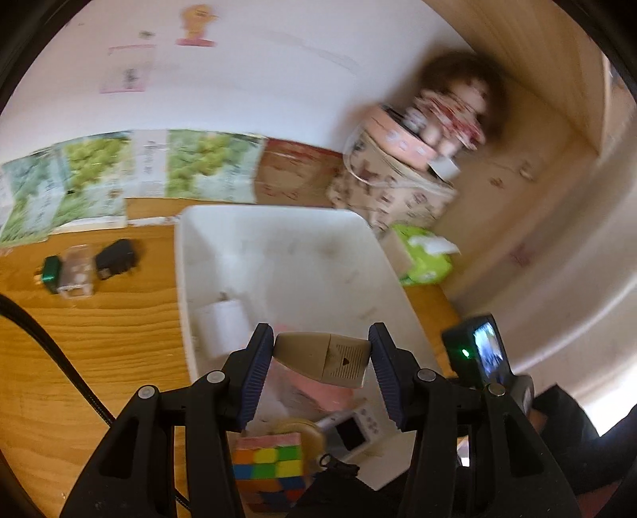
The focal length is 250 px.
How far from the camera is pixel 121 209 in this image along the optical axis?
0.279m

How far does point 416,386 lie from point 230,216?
0.835 feet

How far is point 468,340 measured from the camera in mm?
177

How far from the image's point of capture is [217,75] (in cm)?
23.6

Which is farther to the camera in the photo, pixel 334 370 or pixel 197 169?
pixel 197 169

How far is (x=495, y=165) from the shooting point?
34.4 cm

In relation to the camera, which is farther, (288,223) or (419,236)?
(419,236)

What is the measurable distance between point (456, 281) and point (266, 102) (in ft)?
1.594

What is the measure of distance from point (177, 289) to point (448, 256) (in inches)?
18.95

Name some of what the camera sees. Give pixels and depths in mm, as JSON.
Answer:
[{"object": "open white plastic bin", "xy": [279, 247], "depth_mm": 348}]

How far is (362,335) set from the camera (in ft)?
1.108

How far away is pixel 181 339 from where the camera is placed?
23.4cm

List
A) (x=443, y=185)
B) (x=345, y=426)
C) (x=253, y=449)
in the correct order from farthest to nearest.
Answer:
1. (x=443, y=185)
2. (x=345, y=426)
3. (x=253, y=449)

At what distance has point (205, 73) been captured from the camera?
226mm

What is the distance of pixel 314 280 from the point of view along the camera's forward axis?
0.361 metres

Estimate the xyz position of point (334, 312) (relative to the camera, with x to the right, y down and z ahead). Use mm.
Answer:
(22, 65, 343)

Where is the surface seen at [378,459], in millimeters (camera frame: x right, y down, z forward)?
(71, 228, 218)

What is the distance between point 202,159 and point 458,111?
43.0cm
